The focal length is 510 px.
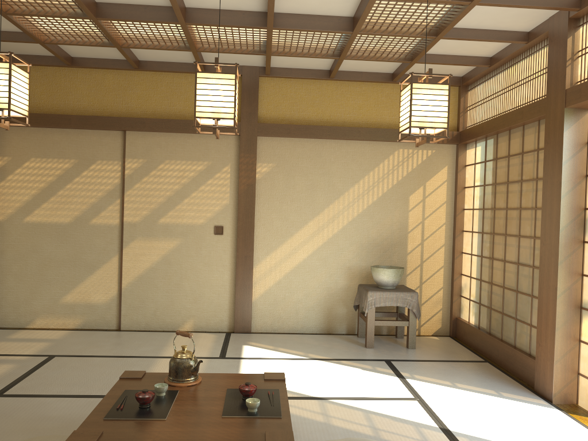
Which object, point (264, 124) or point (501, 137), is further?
point (264, 124)

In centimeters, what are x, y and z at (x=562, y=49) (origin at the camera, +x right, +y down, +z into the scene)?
(204, -130, 386)

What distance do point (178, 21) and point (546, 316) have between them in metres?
3.75

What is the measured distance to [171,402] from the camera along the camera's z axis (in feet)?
8.85

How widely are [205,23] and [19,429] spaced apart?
324 cm

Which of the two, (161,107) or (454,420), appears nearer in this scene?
(454,420)

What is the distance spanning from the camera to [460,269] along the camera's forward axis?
19.3 ft

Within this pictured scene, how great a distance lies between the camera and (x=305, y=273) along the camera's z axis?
5.83 meters

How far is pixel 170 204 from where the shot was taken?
225 inches

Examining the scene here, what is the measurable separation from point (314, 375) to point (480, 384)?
1.38m

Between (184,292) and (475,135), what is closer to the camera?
(475,135)

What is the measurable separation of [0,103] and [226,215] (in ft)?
10.7

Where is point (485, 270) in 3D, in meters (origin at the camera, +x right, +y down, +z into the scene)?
(1.98, 0.52, 5.27)

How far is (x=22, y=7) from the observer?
4103 millimetres

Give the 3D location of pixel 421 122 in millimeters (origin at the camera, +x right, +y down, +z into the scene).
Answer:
(699, -539, 2786)

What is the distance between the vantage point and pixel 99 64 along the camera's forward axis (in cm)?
558

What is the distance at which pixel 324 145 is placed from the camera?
582cm

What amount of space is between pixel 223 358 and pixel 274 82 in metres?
3.06

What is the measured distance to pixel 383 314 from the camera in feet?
18.7

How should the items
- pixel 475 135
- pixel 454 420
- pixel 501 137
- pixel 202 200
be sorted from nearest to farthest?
pixel 454 420, pixel 501 137, pixel 475 135, pixel 202 200

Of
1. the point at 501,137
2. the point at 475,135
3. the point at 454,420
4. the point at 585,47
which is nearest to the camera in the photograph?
the point at 454,420

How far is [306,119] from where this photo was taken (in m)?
5.80

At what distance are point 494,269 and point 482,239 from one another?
1.32 feet
